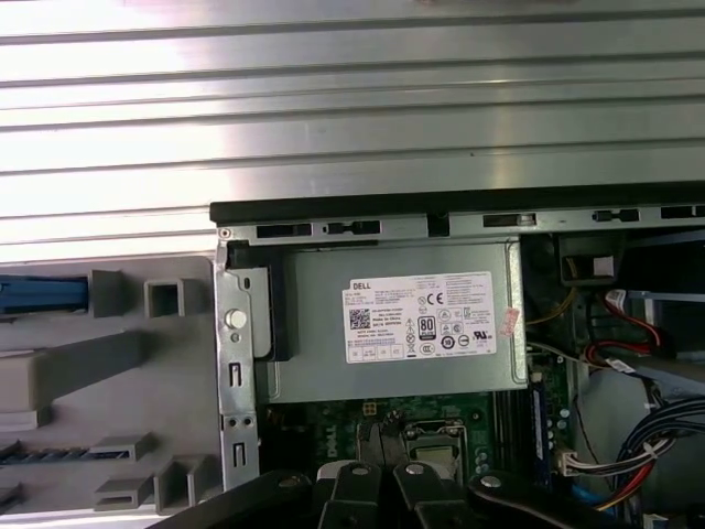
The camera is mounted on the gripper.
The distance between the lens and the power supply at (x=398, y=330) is 0.222 meters.
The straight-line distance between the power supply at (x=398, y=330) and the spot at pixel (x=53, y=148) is 0.354 meters.
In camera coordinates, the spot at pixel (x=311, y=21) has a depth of 0.385 meters.
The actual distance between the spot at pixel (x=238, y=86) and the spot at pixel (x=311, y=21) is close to 0.087 meters.
